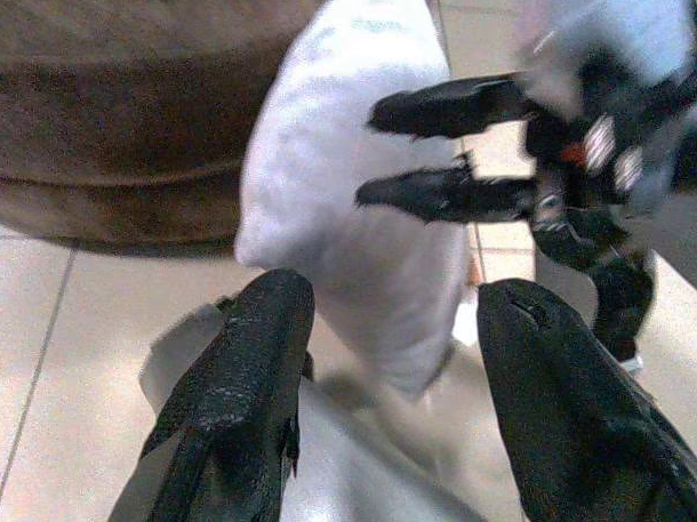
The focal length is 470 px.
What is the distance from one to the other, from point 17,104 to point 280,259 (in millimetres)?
247

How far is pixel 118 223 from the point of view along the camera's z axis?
56.2cm

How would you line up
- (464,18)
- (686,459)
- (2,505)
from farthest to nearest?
(464,18)
(2,505)
(686,459)

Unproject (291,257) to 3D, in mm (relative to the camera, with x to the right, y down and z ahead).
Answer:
(-36, -2, 297)

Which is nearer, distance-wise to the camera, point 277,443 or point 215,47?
point 277,443

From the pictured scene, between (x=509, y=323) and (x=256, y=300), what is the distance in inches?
1.81

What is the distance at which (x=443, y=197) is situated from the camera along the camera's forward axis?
22.6 cm

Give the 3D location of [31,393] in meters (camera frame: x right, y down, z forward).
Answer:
(-0.371, 0.155, 0.547)

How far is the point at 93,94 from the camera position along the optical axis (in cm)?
35.1

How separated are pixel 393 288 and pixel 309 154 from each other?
5.81 inches

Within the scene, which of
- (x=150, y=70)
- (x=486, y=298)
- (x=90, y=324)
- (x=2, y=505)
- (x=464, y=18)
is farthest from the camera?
(x=464, y=18)

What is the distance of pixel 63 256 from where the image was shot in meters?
0.619

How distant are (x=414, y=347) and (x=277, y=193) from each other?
10.76 inches

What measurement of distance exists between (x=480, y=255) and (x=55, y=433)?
57.5 centimetres

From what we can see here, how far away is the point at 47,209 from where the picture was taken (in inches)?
21.35

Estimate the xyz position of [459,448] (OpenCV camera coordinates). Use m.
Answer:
(0.137, 0.230, 0.568)

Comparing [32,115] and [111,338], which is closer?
[32,115]

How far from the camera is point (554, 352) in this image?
71 millimetres

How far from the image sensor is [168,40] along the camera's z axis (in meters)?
0.327

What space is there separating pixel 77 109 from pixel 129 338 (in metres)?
0.309

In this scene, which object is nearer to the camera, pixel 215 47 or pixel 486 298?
pixel 486 298

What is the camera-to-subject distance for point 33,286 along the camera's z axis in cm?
60.1

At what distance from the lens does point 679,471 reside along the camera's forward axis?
0.055 metres
